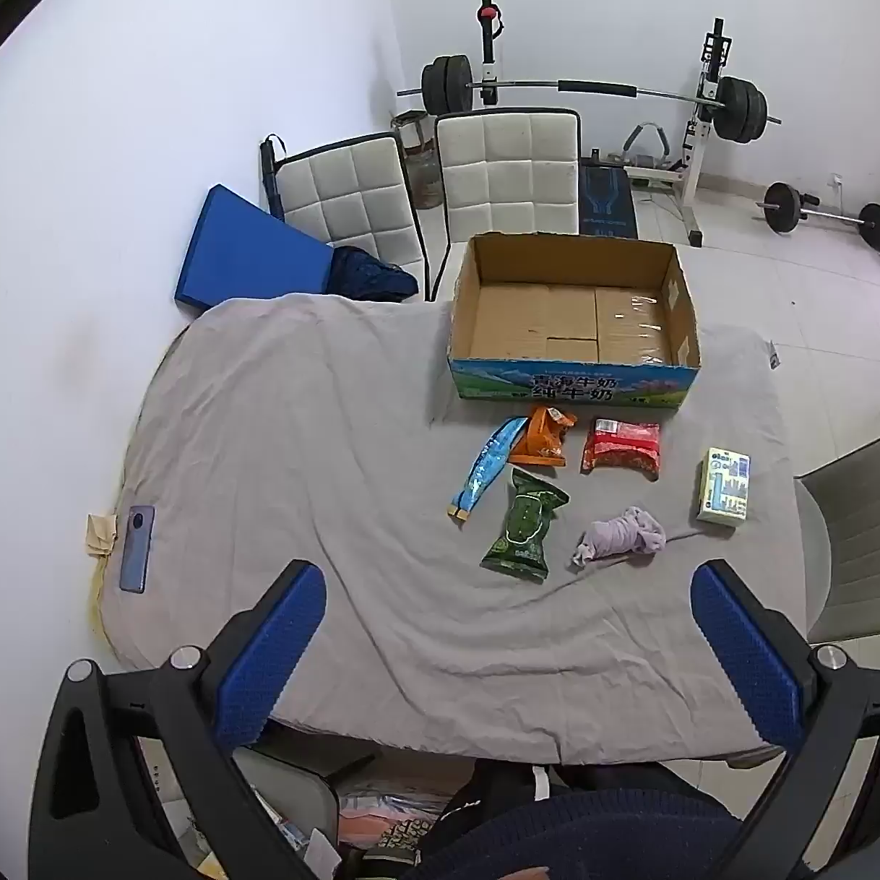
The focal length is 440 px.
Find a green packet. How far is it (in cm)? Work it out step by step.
Pixel: (518, 552)
Opposite edges: (512, 575), (544, 481)
Size in the image = sqrt((544 - 512)^2 + (575 - 481)^2) = 99 px
Actual size ≈ 12.7 cm
Depth = focal length * actual size / size in the image = 440 * 12.7 / 99 = 56.4 cm
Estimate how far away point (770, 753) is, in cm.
40.7
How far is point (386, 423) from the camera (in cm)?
64.7
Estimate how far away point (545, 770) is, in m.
0.425
